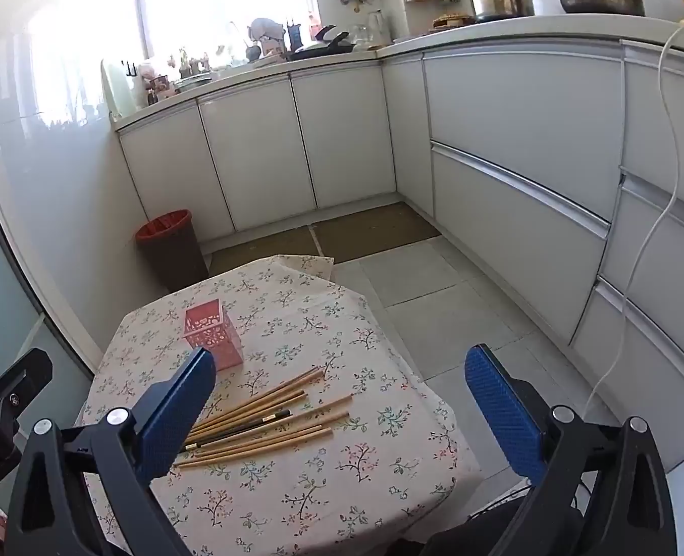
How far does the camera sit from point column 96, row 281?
Around 78.0 centimeters.
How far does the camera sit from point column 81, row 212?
Around 73.6 centimeters.
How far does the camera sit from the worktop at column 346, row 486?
Around 32.2 centimeters.
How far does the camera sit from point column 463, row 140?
Around 80.2 centimeters.
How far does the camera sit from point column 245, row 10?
Around 130.1 centimeters.
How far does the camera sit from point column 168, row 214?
Around 121.8 centimeters.
